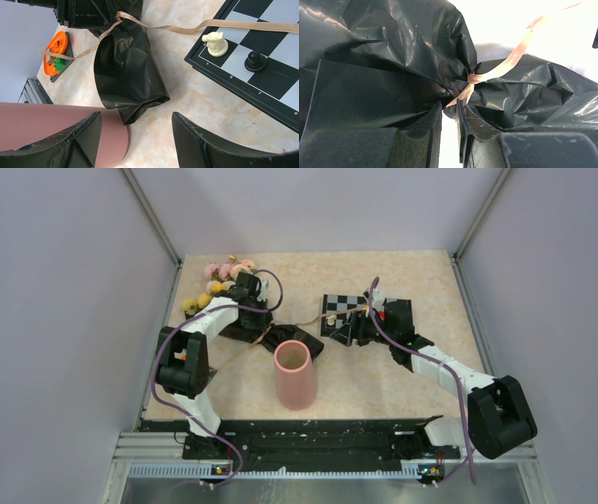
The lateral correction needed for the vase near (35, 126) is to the left.
